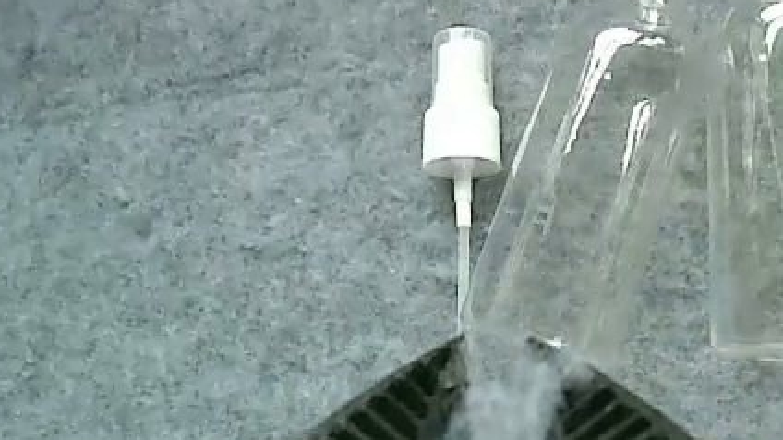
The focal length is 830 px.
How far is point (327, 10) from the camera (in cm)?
27.4
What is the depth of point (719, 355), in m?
0.221
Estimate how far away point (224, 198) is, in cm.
26.5
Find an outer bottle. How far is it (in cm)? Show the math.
Position in the image: (580, 207)
Edges: (528, 129), (671, 173)
Span in pixels = √((671 - 528)² + (173 - 129)²) = 150 px
True span ≈ 4.4 cm
Depth = focal length × true span / span in pixels = 830 × 4.4 / 150 = 24.3 cm
